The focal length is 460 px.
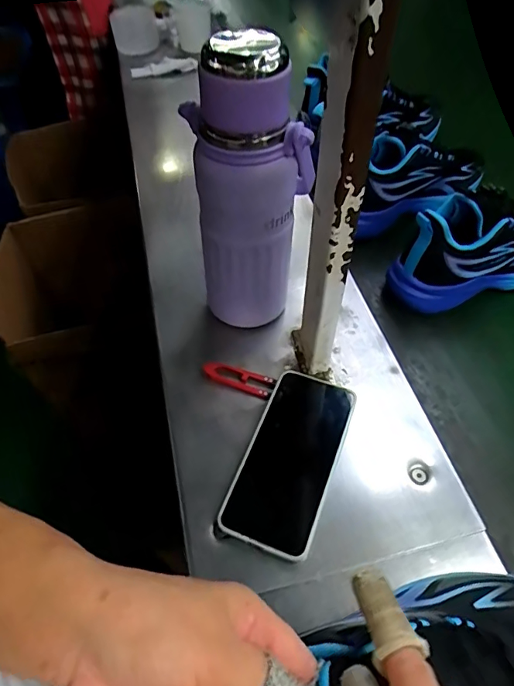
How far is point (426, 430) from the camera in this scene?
427mm

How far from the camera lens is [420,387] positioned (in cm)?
47.6

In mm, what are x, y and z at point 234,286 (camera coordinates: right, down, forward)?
(-22, -55, 444)

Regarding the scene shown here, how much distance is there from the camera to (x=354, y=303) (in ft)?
1.695

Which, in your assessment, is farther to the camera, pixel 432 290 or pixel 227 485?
pixel 432 290

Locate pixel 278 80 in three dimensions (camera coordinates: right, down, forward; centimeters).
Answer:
(1.5, -18.5, 32.6)

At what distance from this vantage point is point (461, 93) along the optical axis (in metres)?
0.785

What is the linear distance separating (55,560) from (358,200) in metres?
0.263

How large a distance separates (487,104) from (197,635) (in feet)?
3.164

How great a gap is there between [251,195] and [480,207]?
0.266 metres

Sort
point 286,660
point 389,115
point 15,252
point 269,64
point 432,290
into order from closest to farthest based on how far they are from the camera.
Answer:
point 286,660 < point 269,64 < point 432,290 < point 389,115 < point 15,252

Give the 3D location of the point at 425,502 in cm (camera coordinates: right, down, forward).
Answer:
(14.2, 13.5, 38.8)

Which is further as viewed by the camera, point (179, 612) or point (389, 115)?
point (389, 115)

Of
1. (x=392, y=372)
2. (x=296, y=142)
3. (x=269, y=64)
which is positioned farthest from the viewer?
(x=392, y=372)

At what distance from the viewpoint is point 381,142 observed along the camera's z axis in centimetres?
59.4

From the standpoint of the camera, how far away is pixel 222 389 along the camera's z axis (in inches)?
17.99

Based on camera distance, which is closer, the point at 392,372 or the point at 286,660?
the point at 286,660

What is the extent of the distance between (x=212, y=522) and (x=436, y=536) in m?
0.181

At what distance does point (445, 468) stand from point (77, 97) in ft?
3.696

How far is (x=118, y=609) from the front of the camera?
0.187 meters

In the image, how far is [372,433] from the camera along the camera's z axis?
416 millimetres

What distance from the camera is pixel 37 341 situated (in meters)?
0.787

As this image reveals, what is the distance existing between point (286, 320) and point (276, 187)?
173 millimetres
